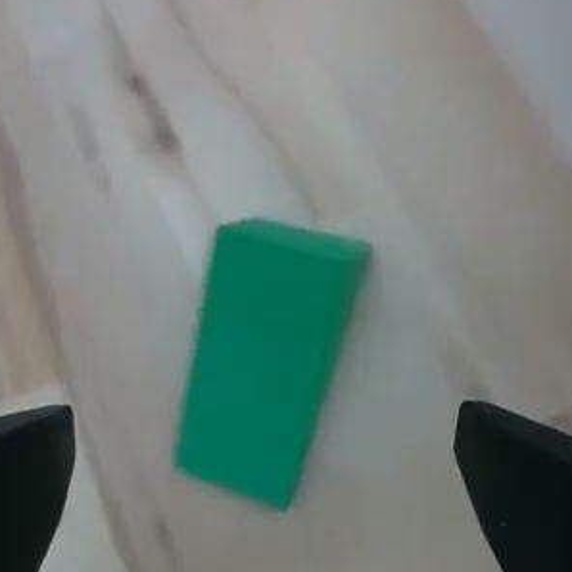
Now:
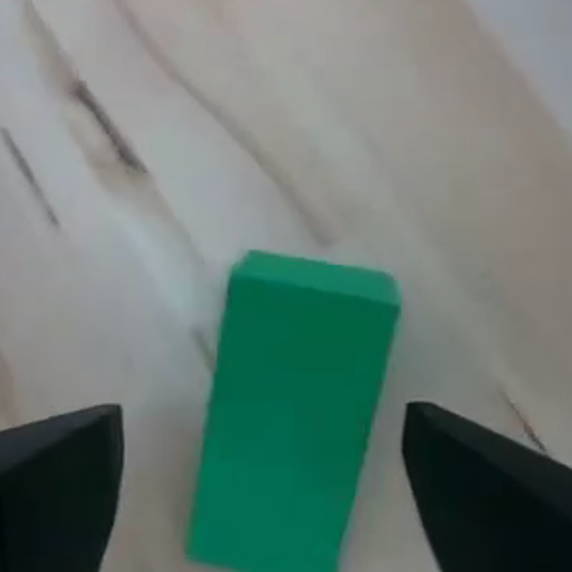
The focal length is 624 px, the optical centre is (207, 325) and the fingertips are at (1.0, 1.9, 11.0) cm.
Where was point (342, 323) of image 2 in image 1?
[304, 271]
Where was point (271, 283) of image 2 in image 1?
[251, 238]
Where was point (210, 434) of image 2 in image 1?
[198, 364]
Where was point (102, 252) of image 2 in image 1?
[137, 214]
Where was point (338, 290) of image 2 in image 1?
[304, 244]
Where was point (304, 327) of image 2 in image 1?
[272, 272]
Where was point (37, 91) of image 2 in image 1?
[102, 80]
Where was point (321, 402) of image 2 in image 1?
[282, 336]
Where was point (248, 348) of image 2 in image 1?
[227, 287]
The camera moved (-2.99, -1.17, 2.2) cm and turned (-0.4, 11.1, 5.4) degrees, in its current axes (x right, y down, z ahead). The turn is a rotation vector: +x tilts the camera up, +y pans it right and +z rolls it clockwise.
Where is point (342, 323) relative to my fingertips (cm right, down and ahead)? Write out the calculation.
Match in image 1: (304, 271)
Lens distortion: small
Corrected for the turn = (304, 271) rotated by (0.4, -11.1, -5.4) degrees = (177, 264)
Disparity in x = 177 - 342 = -165 px
Pixels from centre = 177 - 207 = -30 px
Depth = (focal length * move right - pixels from centre * move ahead) / disparity = (624 * (-2.99) - (-30) * 2.2) / (-165) = (-1865.76 - (-66)) / (-165) = -1799.76 / (-165) = 10.9 cm
Right of the camera = (x - centre x) * depth / focal length = (342 - 207) * 10.9 / 624 = 2.4 cm
Down from the camera = (y - centre y) * depth / focal length = (323 - 325) * 10.9 / 624 = 0.0 cm
Offset = (right, down, depth) - fingertips = (2.4, 0.0, 10.9) - (1.0, 1.9, 11.0) = (1.4, -1.9, -0.1) cm
Between the fingers? no
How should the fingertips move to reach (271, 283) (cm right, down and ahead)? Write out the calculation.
Match in image 1: (251, 238)
Lens distortion: small
Corrected for the turn = (251, 238) rotated by (0.4, -11.1, -5.4) degrees = (121, 235)
Disparity in x = 121 - 271 = -150 px
Pixels from centre = 121 - 207 = -86 px
Depth = (focal length * move right - pixels from centre * move ahead) / disparity = (624 * (-2.99) - (-86) * 2.2) / (-150) = (-1865.76 - (-189.2)) / (-150) = -1676.56 / (-150) = 11.2 cm
Right of the camera = (x - centre x) * depth / focal length = (271 - 207) * 11.2 / 624 = 1.1 cm
Down from the camera = (y - centre y) * depth / focal length = (283 - 325) * 11.2 / 624 = -0.8 cm
Offset = (right, down, depth) - fingertips = (1.1, -0.8, 11.2) - (1.0, 1.9, 11.0) = (0.1, -2.7, 0.2) cm
Between the fingers? no
